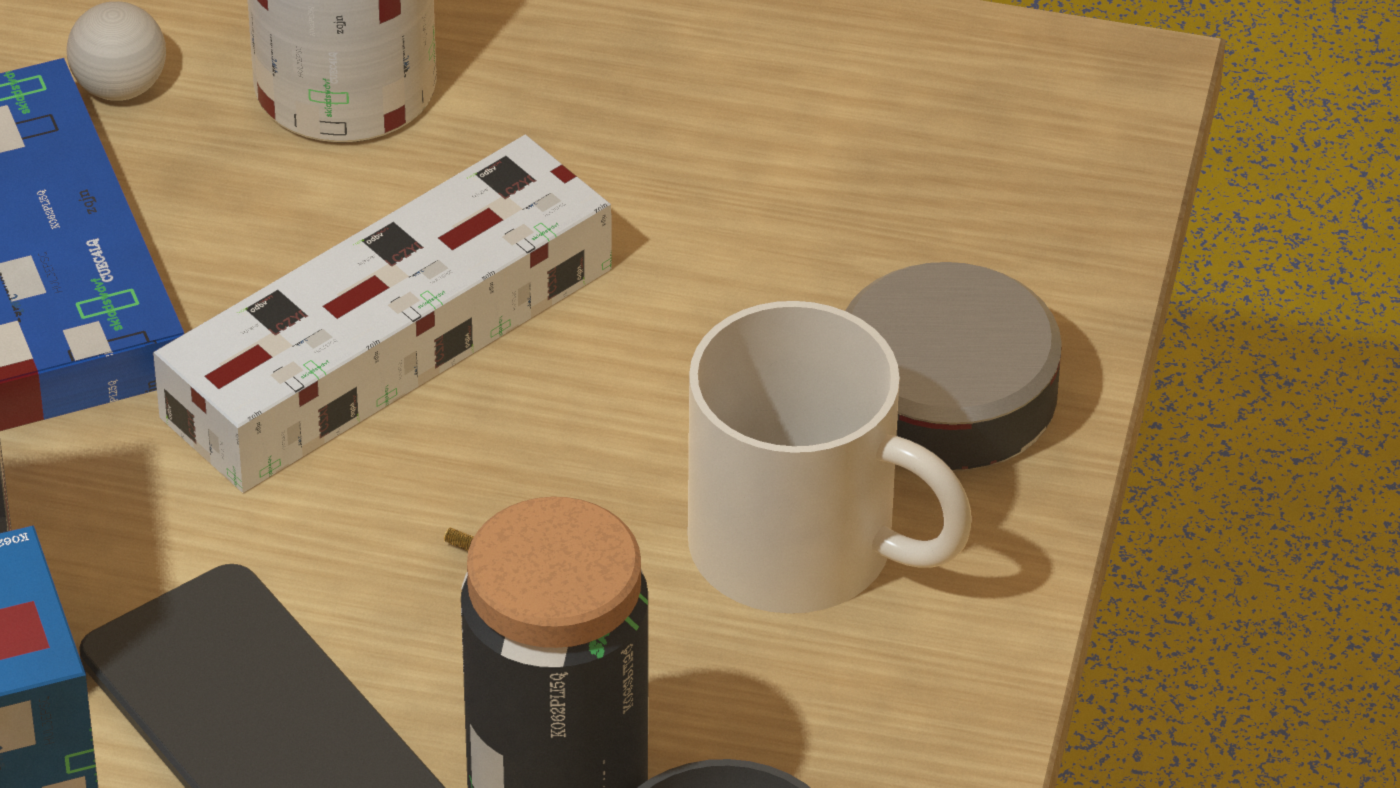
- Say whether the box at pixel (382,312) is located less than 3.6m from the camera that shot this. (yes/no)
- Yes
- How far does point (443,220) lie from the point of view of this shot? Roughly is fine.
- ~2.1m
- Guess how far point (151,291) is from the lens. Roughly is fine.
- ~2.1m
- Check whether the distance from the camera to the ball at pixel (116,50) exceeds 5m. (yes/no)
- No
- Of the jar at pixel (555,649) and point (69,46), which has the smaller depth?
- The jar at pixel (555,649)
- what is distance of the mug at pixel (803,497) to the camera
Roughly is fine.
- ~1.9m
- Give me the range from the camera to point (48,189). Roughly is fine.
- ~2.1m
